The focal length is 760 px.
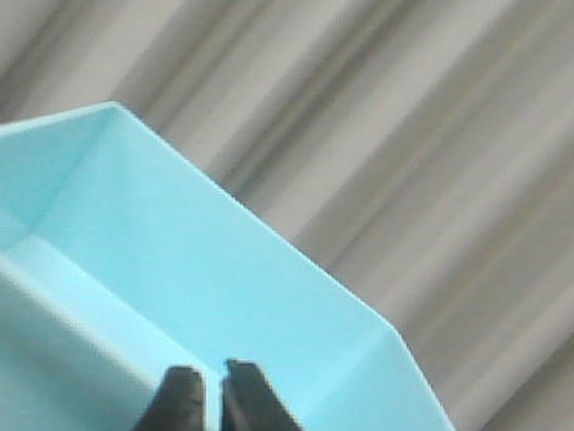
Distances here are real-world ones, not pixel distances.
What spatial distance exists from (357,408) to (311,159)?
0.957 ft

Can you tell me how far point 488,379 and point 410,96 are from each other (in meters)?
0.275

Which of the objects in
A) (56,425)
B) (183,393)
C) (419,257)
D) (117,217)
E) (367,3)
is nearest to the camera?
(183,393)

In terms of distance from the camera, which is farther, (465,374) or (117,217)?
(465,374)

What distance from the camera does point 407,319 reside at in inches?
27.91

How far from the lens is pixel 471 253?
71.0cm

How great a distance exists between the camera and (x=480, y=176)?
705 millimetres

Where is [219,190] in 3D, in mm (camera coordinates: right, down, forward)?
(-43, -16, 476)

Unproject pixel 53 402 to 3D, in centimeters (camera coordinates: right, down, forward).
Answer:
(-5.8, 4.6, 18.2)

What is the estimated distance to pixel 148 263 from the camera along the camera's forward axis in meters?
0.483

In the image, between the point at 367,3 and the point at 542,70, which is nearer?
the point at 367,3

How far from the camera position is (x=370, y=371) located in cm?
48.3

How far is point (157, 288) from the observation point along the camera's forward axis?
487 mm

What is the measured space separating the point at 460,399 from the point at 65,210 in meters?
0.440

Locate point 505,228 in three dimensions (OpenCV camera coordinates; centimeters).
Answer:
(19.8, 1.2, 72.0)

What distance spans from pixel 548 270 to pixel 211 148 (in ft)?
1.102

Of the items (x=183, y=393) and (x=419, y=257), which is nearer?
(x=183, y=393)

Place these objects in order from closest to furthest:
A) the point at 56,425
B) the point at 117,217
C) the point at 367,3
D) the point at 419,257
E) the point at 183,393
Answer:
the point at 183,393 → the point at 56,425 → the point at 117,217 → the point at 367,3 → the point at 419,257

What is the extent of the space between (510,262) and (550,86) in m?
0.164

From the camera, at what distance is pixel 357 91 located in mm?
696

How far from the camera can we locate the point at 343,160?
680 mm

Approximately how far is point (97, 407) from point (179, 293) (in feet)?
1.006

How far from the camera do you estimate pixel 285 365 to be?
0.501 m
